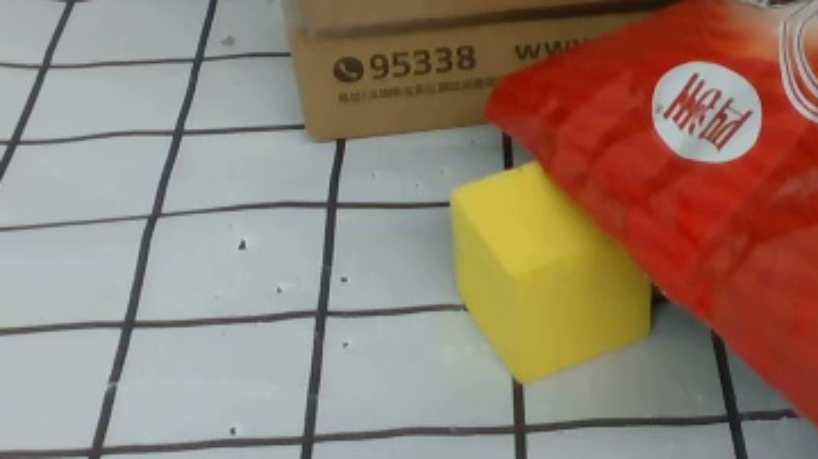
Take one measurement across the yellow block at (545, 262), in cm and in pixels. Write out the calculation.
True size ≈ 4.7 cm
Endpoints: (510, 169), (584, 362)
Size in the image = √((584 - 510)² + (362 - 169)²) = 207 px
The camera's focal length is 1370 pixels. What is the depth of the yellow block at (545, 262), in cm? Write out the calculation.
Distance = focal length · true size / size in the image = 1370 · 4.7 / 207 = 31.1 cm
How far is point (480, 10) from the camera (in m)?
0.361
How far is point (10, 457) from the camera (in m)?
0.299
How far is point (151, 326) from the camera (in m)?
0.329
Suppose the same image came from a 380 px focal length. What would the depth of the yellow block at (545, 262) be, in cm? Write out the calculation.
Distance = focal length · true size / size in the image = 380 · 4.7 / 207 = 8.6 cm
